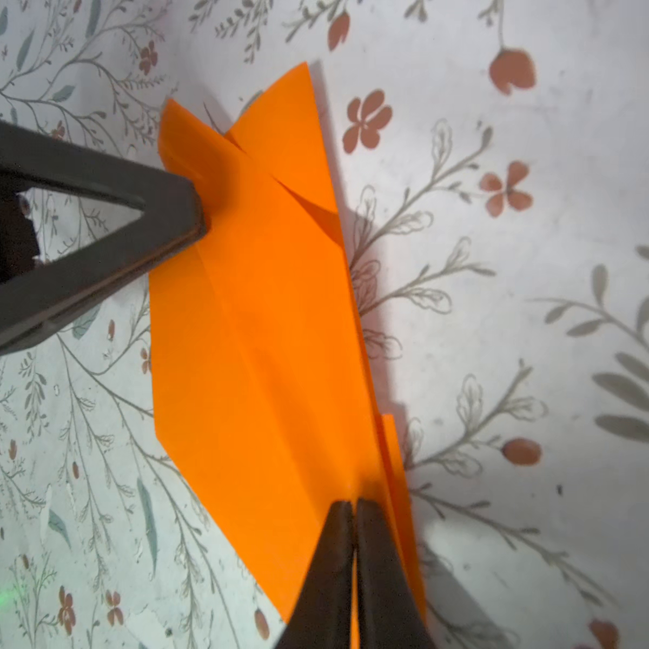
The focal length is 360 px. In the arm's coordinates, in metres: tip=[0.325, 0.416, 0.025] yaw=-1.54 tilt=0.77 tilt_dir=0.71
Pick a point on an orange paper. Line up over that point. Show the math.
Orange paper: pixel (274, 434)
Where the gripper would land: (363, 514)
Gap right in the image ≈ -0.030 m
Gap up in the image ≈ 0.018 m
Image right, in the arm's axes = (cos(yaw), sin(yaw)) = (cos(-1.54), sin(-1.54)) = (0.031, -1.000)
Image up, in the arm's axes = (-sin(yaw), cos(yaw)) = (1.000, 0.031)
Move = gap right · image right + gap up · image up = -0.030 · (0.031, -1.000) + 0.018 · (1.000, 0.031) = (0.017, 0.031) m
New position = tip + move = (0.325, 0.416) + (0.017, 0.031) = (0.342, 0.447) m
Distance to move = √(0.017² + 0.031²) = 0.035 m
Lined up before moving (within 0.02 m)? 0.035 ≥ 0.02, so no
